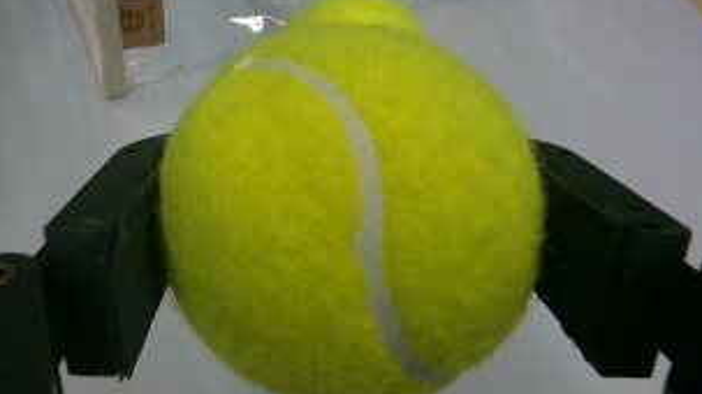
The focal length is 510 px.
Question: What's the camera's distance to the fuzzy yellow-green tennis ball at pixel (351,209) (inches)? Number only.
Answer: 2.5

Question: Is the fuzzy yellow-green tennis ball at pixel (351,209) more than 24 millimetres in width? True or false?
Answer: True

